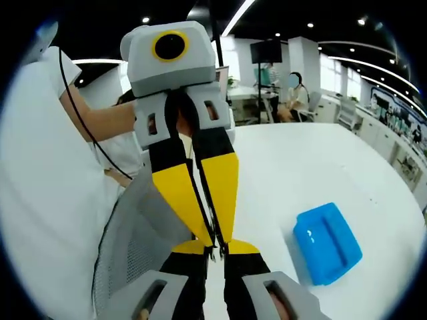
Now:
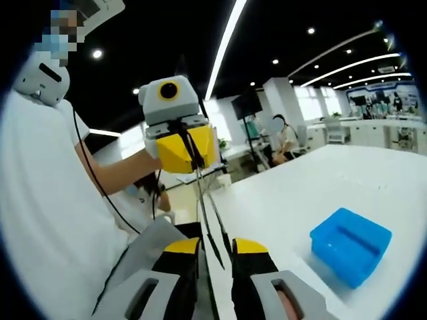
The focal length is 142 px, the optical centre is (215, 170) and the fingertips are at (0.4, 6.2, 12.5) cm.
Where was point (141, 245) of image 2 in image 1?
[132, 198]
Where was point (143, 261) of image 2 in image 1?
[135, 215]
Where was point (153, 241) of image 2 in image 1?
[144, 191]
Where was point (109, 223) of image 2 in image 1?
[98, 179]
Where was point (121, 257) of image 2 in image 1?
[112, 212]
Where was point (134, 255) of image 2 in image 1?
[125, 210]
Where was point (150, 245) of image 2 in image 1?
[141, 195]
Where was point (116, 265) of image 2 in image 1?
[108, 222]
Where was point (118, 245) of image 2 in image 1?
[108, 204]
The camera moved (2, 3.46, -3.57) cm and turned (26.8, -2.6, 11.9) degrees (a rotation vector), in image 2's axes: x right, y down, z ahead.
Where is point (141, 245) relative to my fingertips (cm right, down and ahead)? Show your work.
Match in image 1: (132, 198)
Lens distortion: too large to triangulate
Estimated depth ~ 22.8 cm
Right of the camera ~ -14.8 cm
Down from the camera ~ 15.0 cm
Offset = (right, down, depth) - fingertips = (-14.8, 15.0, 22.8) - (0.4, 6.2, 12.5) = (-15.2, 8.8, 10.3) cm
Between the fingers? no
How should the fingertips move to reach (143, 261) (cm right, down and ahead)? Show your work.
Match in image 1: (135, 215)
Lens distortion: too large to triangulate
Estimated depth ~ 19.9 cm
Right of the camera ~ -13.5 cm
Down from the camera ~ 17.1 cm
Offset = (right, down, depth) - fingertips = (-13.5, 17.1, 19.9) - (0.4, 6.2, 12.5) = (-13.9, 10.9, 7.4) cm
Between the fingers? no
